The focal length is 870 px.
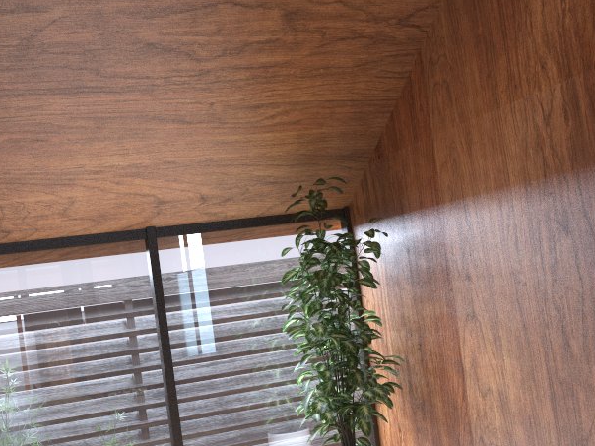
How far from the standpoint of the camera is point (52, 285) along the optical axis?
4.52 metres

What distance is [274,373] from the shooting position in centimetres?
489

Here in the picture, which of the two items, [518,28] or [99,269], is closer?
[518,28]

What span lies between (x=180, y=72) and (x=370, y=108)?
42.3 inches

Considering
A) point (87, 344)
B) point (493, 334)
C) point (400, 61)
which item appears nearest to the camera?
point (493, 334)

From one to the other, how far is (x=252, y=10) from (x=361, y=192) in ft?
5.07

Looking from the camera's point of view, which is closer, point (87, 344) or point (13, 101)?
point (13, 101)

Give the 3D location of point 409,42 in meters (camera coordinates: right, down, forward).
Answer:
(0.52, -0.84, 4.17)

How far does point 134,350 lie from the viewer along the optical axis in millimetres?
4627

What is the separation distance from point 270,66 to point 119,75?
0.69 metres

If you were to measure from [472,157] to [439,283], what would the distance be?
0.68 m

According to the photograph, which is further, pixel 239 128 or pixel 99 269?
pixel 99 269

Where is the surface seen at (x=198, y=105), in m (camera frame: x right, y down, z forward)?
(-0.46, -0.54, 4.07)

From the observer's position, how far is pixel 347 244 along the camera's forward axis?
15.0 ft

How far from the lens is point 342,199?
5.06 m

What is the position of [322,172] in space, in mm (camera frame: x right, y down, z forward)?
(135, -271, 4787)

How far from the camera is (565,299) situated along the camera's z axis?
3388 millimetres

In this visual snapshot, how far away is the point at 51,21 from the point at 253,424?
2473 millimetres

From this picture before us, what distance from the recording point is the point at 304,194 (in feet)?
16.1

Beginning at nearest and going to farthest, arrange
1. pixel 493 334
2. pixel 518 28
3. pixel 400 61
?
pixel 518 28
pixel 493 334
pixel 400 61

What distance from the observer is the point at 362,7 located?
389 centimetres

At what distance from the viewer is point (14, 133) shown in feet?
12.6

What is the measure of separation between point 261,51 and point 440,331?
1.59 meters
